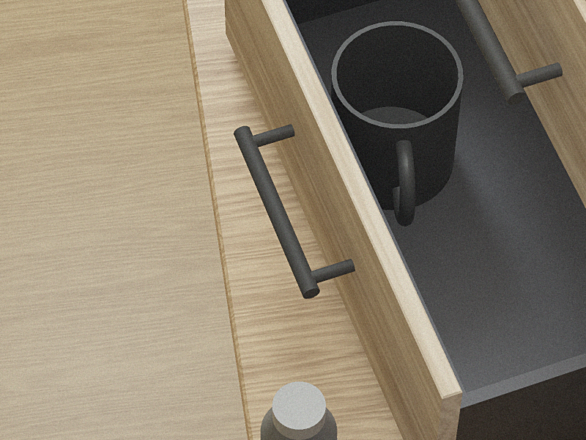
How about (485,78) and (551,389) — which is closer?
(551,389)

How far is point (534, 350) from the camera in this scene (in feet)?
4.432

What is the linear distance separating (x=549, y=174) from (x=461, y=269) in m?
0.093

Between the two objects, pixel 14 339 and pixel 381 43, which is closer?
pixel 381 43

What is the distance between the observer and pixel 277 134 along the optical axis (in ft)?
4.445

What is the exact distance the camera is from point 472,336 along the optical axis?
135.6cm

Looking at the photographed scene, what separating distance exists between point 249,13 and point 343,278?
0.589 ft

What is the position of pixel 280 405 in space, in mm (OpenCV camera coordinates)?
(-7, 104, 1225)

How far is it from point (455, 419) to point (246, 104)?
1.085 ft

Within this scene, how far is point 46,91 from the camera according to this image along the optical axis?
8.234ft

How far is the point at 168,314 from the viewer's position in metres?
2.355

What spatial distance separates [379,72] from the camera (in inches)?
55.47

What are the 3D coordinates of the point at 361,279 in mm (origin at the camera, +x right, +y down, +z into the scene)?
(40, 35, 1297)

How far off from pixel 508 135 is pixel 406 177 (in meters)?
0.134

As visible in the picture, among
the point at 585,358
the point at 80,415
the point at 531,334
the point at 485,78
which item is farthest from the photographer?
the point at 80,415

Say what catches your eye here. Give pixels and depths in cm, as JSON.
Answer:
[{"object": "mug", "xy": [400, 92], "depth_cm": 142.8}]

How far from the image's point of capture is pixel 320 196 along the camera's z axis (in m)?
1.340

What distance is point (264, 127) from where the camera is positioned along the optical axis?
1.453 metres
